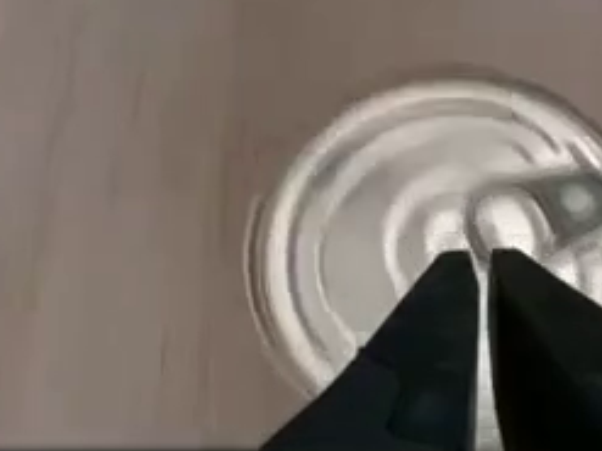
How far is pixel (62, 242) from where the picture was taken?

around 8.9 inches

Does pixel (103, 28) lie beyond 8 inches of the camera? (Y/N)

Y

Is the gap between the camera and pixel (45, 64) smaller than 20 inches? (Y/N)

Y

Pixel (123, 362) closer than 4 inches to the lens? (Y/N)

N

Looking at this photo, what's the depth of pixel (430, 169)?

around 8.5 inches

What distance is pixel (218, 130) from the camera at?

around 9.2 inches

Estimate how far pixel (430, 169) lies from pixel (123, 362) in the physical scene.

around 3.7 inches

